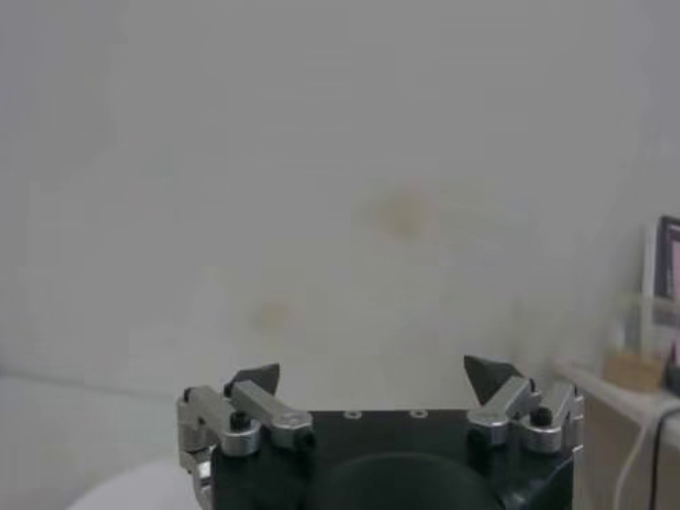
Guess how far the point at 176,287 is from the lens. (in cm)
The photo places the point at 176,287 at a depth of 62.9 centimetres.
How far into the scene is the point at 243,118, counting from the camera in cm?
From the viewpoint of this photo, the point at 243,118 is 61.4 centimetres away.
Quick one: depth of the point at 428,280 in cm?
The estimated depth of the point at 428,280 from the camera is 65.8 centimetres.
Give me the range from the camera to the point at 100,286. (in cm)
The distance from the camera to the point at 100,286 is 62.1 centimetres.
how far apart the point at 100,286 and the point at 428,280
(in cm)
The distance from the point at 100,286 to the point at 428,280 is 45.3 centimetres.
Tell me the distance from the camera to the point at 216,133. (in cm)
Seen from the camera, the point at 216,133 lies at a depth of 61.3 centimetres.
